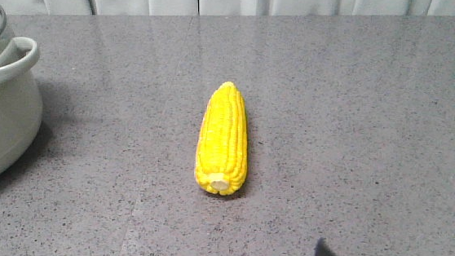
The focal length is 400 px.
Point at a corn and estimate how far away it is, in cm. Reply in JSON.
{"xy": [220, 171], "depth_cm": 37.6}
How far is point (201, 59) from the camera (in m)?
0.61
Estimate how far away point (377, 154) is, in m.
0.44
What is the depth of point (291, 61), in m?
0.59
